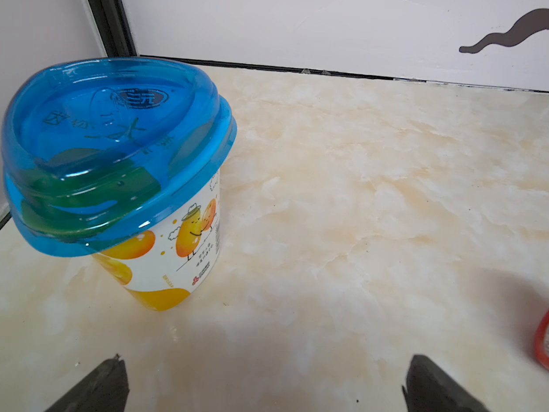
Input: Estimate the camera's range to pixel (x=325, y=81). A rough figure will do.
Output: 38 centimeters
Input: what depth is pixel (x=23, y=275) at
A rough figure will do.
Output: 19 centimeters
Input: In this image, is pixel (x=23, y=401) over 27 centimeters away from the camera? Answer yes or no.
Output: no
